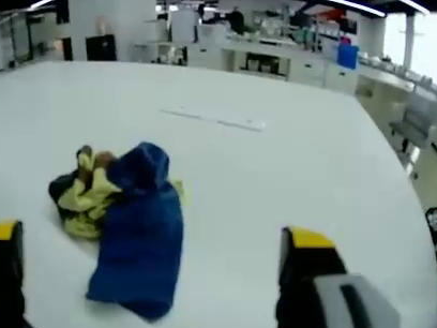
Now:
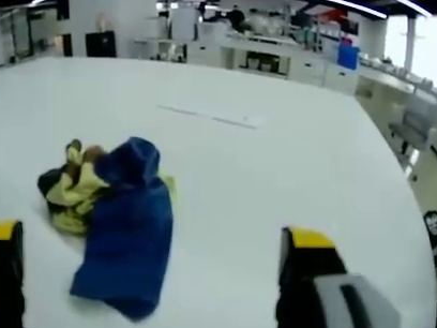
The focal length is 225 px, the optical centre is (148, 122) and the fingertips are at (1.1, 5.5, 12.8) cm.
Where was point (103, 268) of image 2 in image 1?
[117, 272]
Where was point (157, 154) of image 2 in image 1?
[167, 159]
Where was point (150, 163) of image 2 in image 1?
[161, 168]
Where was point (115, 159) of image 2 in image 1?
[126, 165]
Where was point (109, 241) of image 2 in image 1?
[122, 246]
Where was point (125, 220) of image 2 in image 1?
[138, 224]
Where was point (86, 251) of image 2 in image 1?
[99, 255]
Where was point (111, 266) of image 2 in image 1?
[125, 270]
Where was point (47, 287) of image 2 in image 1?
[62, 292]
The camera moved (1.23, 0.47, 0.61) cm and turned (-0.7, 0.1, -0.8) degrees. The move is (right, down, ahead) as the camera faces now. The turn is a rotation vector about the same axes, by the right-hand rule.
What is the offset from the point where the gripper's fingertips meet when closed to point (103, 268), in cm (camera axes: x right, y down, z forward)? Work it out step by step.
In image 1: (117, 272)
Lens distortion: too large to triangulate
Depth ≈ 19.9 cm
Right of the camera ≈ -4.8 cm
Down from the camera ≈ 15.5 cm
From the fingertips = (right, down, depth) - fingertips = (-4.8, 15.5, 19.9) - (1.1, 5.5, 12.8) = (-5.9, 10.0, 7.1) cm
Would the fingertips close on that exact spot? no
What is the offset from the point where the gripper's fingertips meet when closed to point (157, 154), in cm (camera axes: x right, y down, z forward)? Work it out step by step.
In image 1: (167, 159)
Lens distortion: small
With the camera's turn undone = (167, 159) rotated by (0.7, -0.1, 0.8) degrees = (166, 156)
Disparity in x = 166 - 157 = 9 px, too small to triangulate
Depth ≈ 31.5 cm
Right of the camera ≈ 1.4 cm
Down from the camera ≈ 4.6 cm
From the fingertips = (right, down, depth) - fingertips = (1.4, 4.6, 31.5) - (1.1, 5.5, 12.8) = (0.3, -0.9, 18.7) cm
Would the fingertips close on that exact spot? no
